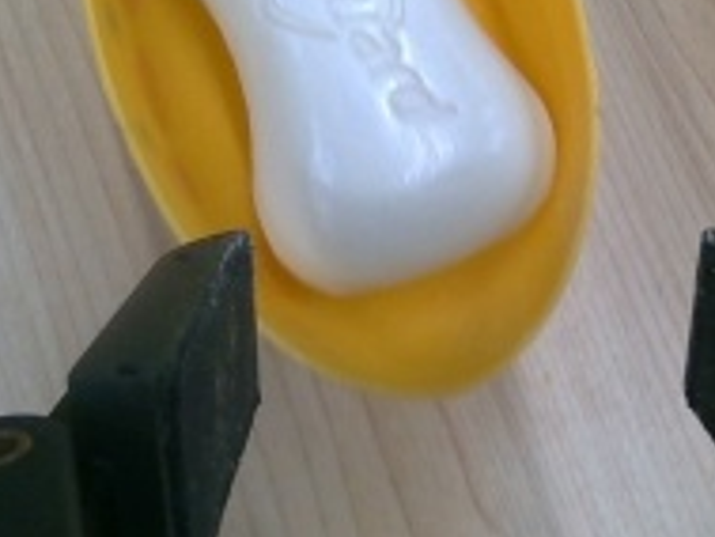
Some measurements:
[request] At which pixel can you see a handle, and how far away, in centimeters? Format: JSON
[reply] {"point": null, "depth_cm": null}
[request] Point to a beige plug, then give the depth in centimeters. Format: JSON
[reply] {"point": null, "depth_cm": null}
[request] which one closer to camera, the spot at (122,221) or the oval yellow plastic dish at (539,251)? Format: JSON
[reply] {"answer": "oval yellow plastic dish at (539,251)"}
